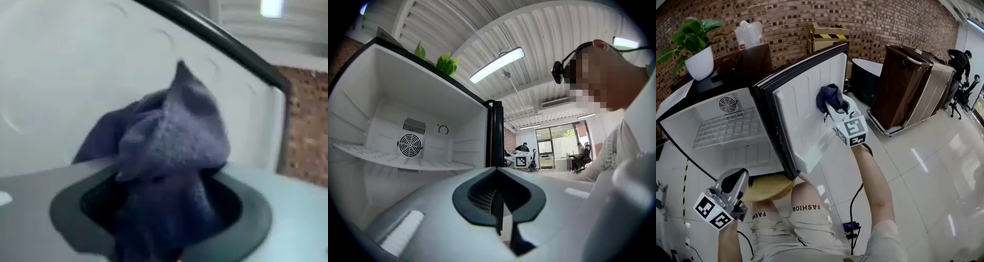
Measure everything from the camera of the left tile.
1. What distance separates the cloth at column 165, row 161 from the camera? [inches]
3.3 in
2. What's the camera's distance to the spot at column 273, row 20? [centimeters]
131.4 cm
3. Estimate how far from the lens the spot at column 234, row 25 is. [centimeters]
159.7 cm
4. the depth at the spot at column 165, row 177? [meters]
0.088 m
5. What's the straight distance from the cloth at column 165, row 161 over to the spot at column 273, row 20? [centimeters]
217.6 cm
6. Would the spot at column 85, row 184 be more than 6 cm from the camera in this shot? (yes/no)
yes
